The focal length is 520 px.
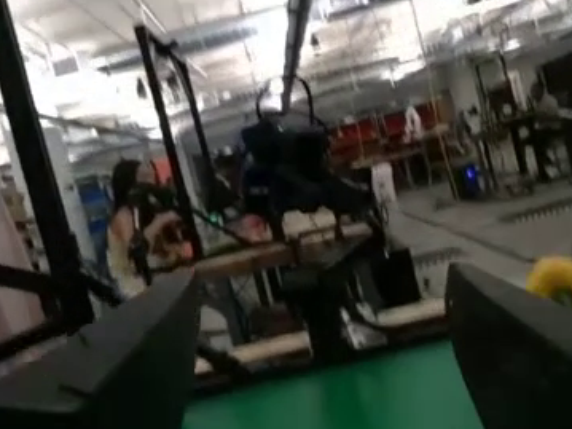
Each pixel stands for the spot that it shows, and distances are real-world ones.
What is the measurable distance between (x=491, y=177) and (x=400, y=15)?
172.9cm

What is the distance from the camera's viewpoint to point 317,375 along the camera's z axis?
74.1 centimetres

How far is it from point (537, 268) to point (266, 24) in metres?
3.825

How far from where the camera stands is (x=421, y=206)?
517.1 centimetres

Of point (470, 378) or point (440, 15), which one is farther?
point (440, 15)

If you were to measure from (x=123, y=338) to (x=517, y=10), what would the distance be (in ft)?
17.404

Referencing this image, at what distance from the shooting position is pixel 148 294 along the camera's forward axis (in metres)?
0.087

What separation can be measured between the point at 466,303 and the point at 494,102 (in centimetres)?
515.3

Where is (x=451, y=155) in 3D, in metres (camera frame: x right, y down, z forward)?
(1.553, -0.558, 4.868)

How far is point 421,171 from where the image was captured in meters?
4.894

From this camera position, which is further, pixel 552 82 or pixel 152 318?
pixel 552 82

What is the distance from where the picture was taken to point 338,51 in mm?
4687

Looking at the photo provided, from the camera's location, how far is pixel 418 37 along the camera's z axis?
15.426ft

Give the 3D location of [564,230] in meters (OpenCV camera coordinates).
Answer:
(2.033, 0.114, 3.801)

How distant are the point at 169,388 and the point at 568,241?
4011mm

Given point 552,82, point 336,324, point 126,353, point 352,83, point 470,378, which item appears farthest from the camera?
point 352,83

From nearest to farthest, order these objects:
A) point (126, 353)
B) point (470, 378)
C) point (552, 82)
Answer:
point (126, 353) → point (470, 378) → point (552, 82)

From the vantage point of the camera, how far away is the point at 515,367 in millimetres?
82

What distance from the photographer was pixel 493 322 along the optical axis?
0.088 metres

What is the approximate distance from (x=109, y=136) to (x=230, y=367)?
158.57 inches

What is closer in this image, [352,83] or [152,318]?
[152,318]

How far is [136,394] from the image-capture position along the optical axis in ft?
0.224

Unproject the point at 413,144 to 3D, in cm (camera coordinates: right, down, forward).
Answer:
(119.3, -66.3, 486.0)
